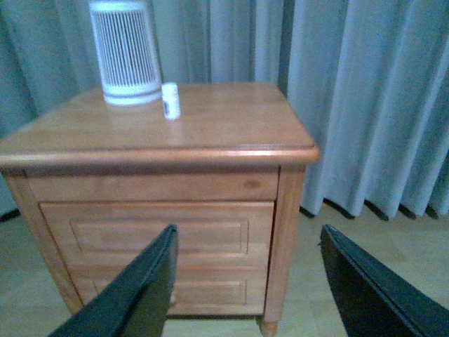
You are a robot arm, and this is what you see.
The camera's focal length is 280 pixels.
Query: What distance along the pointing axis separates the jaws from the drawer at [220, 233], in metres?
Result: 0.285 m
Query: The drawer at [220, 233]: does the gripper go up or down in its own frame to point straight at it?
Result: down
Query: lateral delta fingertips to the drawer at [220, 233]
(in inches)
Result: left by 0.6 in
